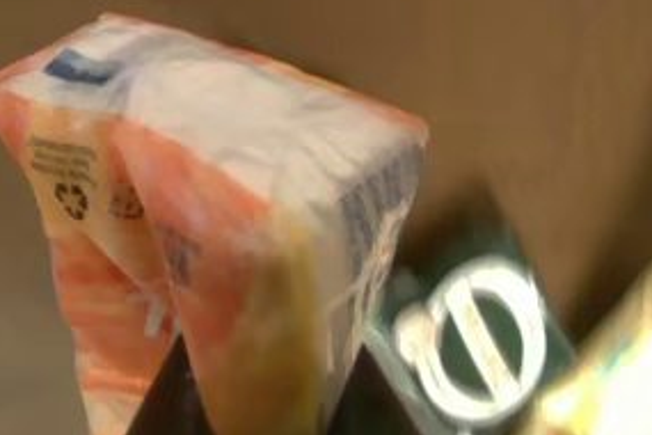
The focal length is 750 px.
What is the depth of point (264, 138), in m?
0.08
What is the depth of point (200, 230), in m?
0.07
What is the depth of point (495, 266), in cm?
29.2
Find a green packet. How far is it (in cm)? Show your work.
Location: (470, 346)
Edge pixels: (423, 267), (519, 412)
Size in the image = sqrt((519 - 423)^2 + (412 - 267)^2) = 174 px
True size: about 6.7 cm
Depth = focal length * true size / size in the image = 750 * 6.7 / 174 = 28.9 cm
